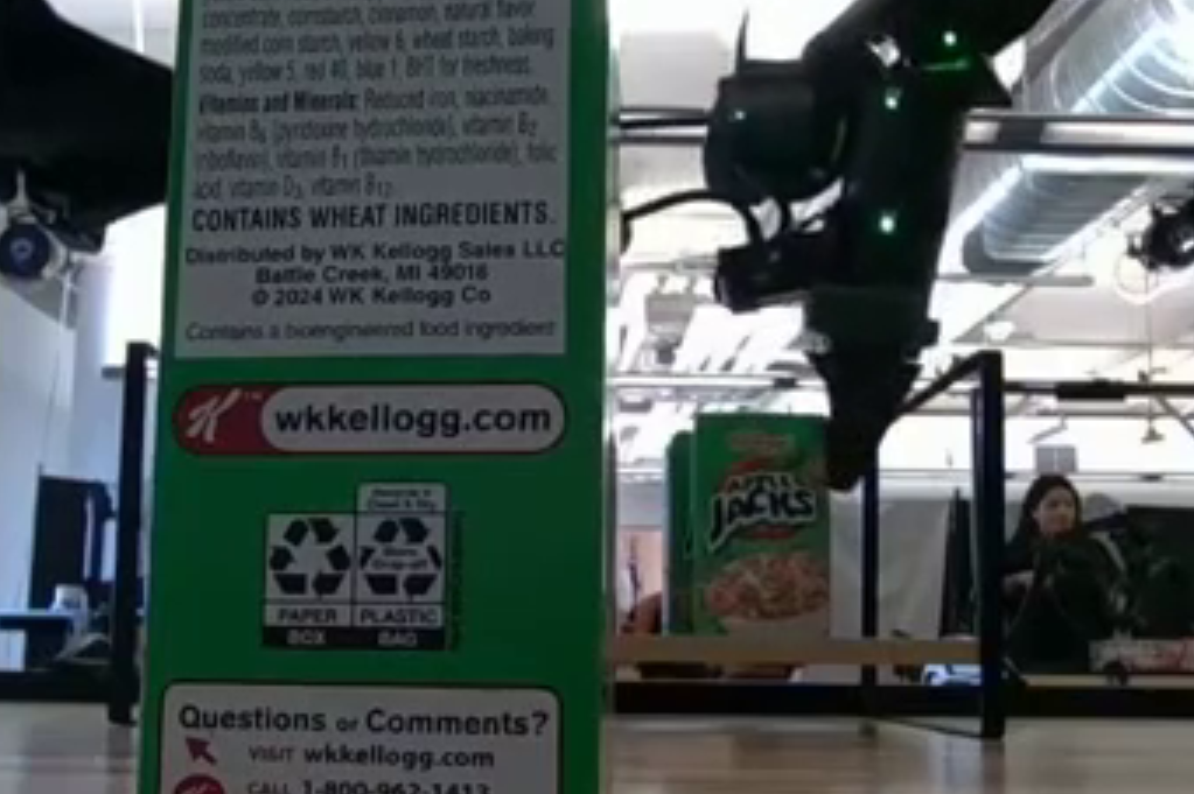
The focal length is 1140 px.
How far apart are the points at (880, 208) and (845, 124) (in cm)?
7.0
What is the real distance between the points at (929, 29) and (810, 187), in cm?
9.5
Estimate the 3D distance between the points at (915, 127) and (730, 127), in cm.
10.1
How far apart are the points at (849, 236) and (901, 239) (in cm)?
2.6
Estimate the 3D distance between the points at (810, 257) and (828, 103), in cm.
8.6
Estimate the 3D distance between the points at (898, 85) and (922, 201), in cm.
5.8
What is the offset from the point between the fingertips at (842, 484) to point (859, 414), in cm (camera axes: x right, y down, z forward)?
0.4, -3.6, -2.1
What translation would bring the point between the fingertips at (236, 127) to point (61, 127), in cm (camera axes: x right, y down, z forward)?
-4.7, 1.5, -4.0
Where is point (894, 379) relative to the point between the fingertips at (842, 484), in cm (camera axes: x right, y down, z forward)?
1.7, -5.2, -3.6
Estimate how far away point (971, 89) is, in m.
0.553
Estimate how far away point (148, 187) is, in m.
0.438
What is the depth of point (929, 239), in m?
0.575
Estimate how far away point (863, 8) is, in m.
0.563
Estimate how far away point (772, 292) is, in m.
0.596
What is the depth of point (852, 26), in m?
0.567
